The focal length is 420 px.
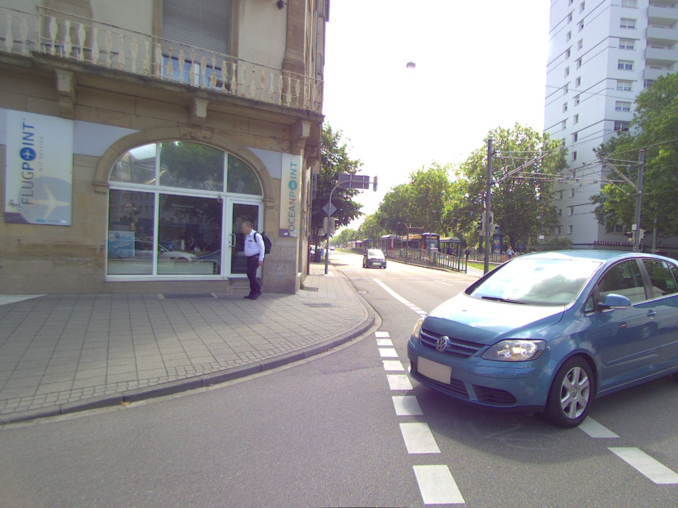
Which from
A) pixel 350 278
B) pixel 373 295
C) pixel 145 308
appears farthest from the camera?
pixel 350 278

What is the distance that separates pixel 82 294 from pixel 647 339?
10148 mm

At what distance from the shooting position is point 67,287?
9.52 metres

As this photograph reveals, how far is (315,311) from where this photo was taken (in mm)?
9110

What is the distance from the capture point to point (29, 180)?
9149 millimetres

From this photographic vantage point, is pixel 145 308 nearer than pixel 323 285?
Yes

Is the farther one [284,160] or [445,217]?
[445,217]

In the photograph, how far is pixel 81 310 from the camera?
25.7 feet

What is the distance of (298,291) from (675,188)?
43.5m

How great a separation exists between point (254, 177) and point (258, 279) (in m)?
2.85

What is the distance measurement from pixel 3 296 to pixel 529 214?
71873 mm

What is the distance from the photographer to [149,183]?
10369mm

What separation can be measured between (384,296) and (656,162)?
4022 cm

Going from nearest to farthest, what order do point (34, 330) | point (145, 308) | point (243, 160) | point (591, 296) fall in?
point (591, 296) → point (34, 330) → point (145, 308) → point (243, 160)

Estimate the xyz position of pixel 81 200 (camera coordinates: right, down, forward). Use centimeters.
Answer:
(-564, -113, 957)

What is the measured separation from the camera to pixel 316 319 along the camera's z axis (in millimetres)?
8191

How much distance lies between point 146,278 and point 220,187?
2.81 metres

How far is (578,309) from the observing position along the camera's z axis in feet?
12.7

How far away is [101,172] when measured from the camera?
9.71 metres

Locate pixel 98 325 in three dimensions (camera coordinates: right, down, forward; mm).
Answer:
(-3806, 1090, 6873)

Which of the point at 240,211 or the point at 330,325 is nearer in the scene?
the point at 330,325

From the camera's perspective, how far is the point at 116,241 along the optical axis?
10.3 meters

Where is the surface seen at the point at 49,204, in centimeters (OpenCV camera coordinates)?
(-613, -101, 931)
